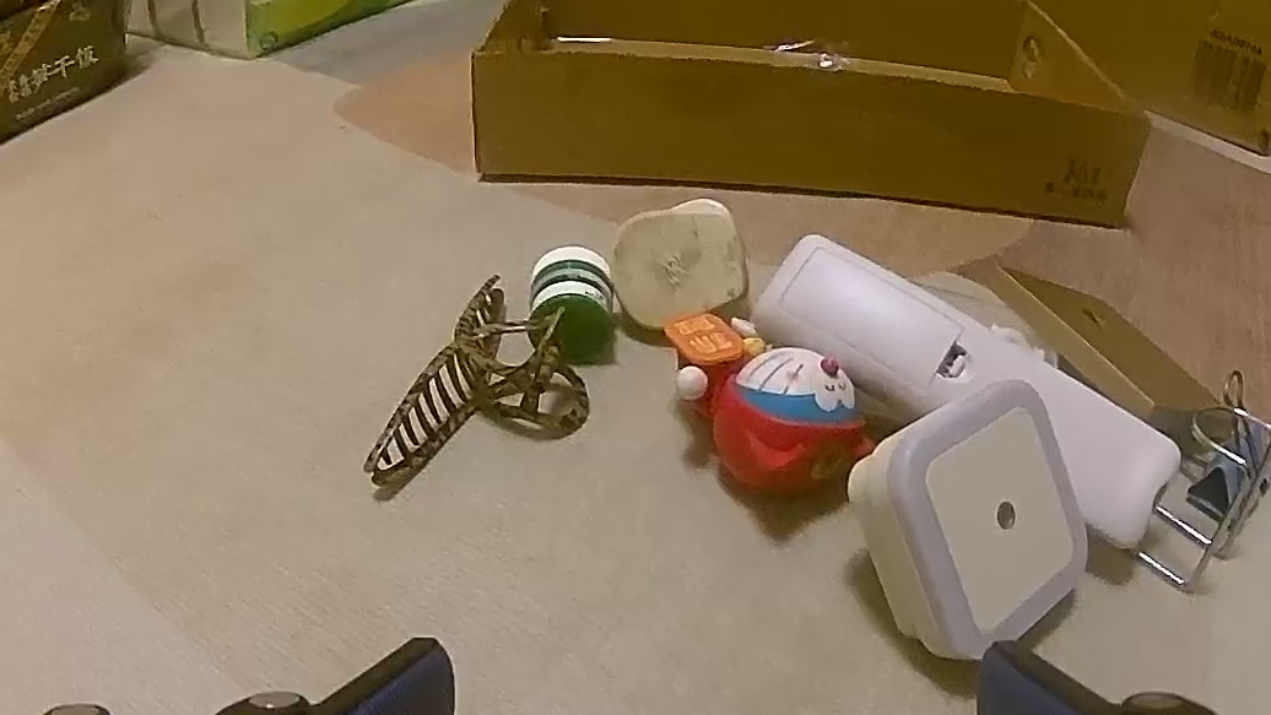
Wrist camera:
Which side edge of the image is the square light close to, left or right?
right
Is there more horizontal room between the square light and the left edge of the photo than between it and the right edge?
yes
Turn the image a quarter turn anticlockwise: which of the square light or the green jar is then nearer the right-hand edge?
the square light
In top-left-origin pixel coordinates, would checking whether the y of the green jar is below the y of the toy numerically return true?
yes
